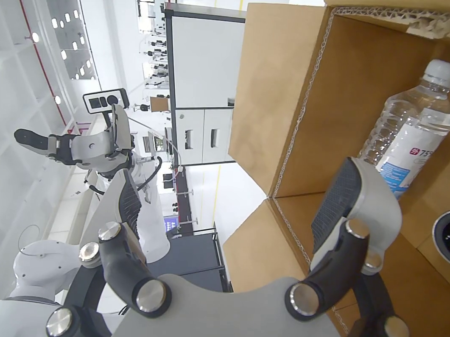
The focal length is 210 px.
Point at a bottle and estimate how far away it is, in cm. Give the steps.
Pixel: (416, 132)
Edges: (386, 101), (441, 142)
Size in the image = √((441 − 386)² + (142 − 101)²) = 69 px
Real size ≈ 6.7 cm
Depth = focal length × real size / size in the image = 210 × 6.7 / 69 = 20.4 cm
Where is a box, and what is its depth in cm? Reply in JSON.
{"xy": [365, 89], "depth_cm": 22.8}
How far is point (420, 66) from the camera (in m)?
0.226
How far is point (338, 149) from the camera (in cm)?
26.9
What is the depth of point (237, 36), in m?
0.772
